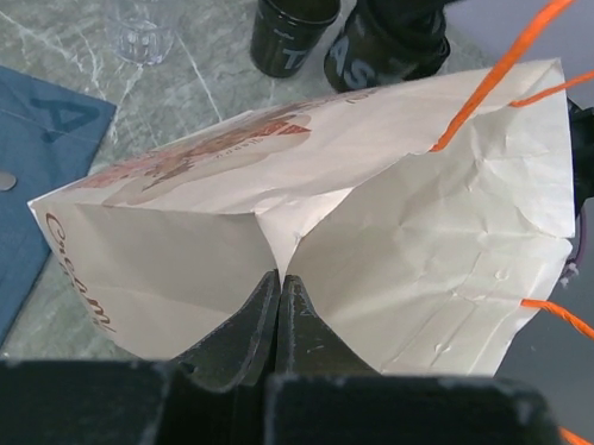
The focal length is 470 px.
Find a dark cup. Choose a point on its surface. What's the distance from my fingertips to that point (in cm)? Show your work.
Where the fingertips would meet: pixel (284, 284), depth ≈ 14.9 cm
Dark cup: pixel (298, 6), depth ≈ 51.9 cm
Ahead = object depth - fingertip depth = 51.9 - 14.9 = 37.0 cm
Right of the fingertips ≈ 0.0 cm
Down from the fingertips ≈ -26.7 cm
Total distance = √(ahead² + right² + down²) = √(37.0² + 0.0² + (-26.7)²) = 45.6 cm
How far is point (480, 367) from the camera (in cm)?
24.0
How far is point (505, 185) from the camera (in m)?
0.277
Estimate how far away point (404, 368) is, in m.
0.233
